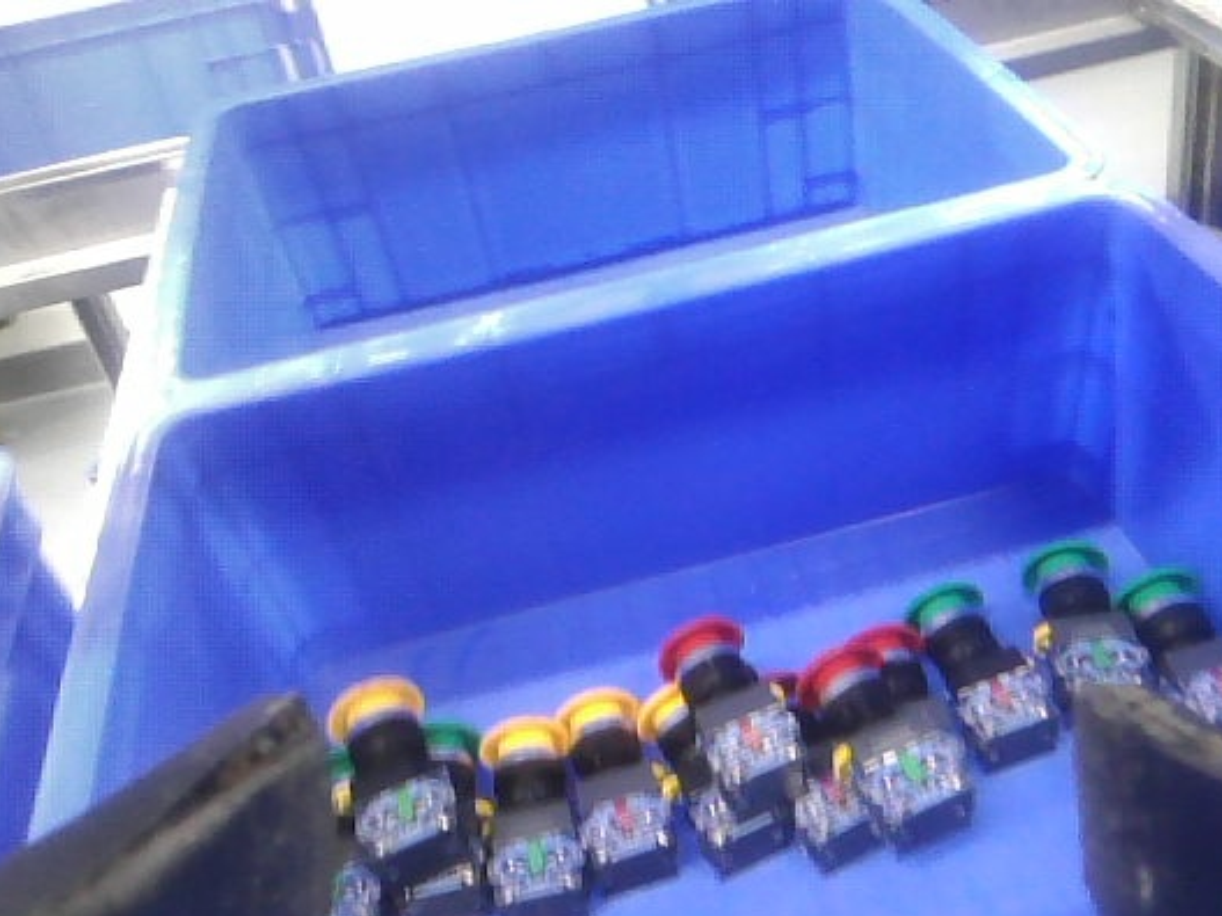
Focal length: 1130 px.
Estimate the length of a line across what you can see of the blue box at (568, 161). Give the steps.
Real span ≈ 42.2 cm
Endpoints: (162, 266), (982, 55)
Span in pixels = √((982 − 162)² + (266 − 55)²) = 847 px
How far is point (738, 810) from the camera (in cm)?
42.3
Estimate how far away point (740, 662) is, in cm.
45.4
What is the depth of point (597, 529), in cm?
53.2
